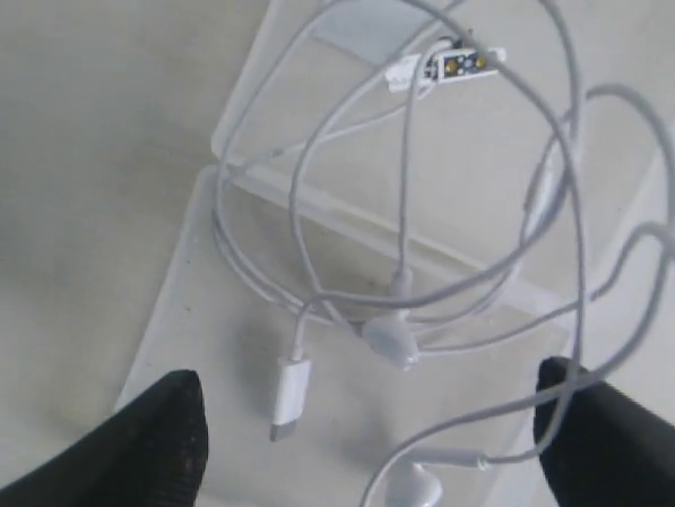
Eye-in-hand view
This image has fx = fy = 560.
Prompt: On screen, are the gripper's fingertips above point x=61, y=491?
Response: Yes

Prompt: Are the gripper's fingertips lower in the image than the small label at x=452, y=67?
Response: Yes

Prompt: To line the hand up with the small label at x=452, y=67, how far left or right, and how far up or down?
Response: 0.023 m to the right and 0.067 m up

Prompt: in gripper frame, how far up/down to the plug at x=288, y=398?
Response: 0.022 m down

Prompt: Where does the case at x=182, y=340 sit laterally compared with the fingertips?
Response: 0.051 m to the left

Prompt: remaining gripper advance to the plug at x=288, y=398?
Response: 0.034 m

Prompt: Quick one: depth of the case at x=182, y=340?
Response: 0.157 m

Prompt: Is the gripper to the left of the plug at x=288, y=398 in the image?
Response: No

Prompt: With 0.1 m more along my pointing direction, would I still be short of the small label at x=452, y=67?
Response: No

